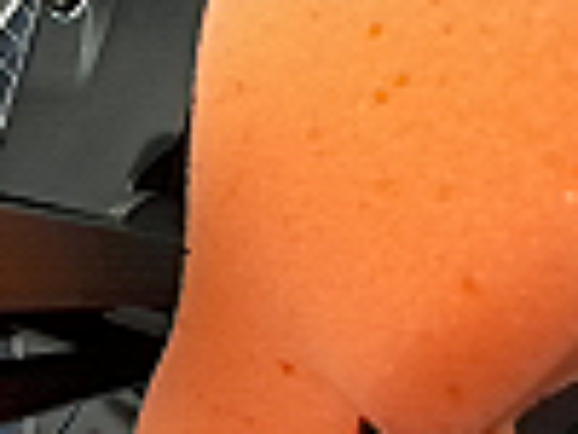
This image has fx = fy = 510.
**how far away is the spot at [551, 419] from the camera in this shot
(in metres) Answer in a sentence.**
The camera sees the spot at [551, 419] at a depth of 0.342 metres.

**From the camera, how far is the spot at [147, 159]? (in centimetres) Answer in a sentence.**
The estimated depth of the spot at [147, 159] from the camera is 46.0 centimetres.

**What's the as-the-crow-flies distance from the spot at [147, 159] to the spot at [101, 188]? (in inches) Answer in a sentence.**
Between the spot at [147, 159] and the spot at [101, 188], the distance is 2.9 inches.

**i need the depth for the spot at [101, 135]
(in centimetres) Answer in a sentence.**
The distance from the camera to the spot at [101, 135] is 51.3 centimetres.

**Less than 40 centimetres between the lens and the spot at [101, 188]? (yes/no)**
No

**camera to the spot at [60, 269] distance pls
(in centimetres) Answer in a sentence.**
In camera coordinates, the spot at [60, 269] has a depth of 17.2 centimetres.

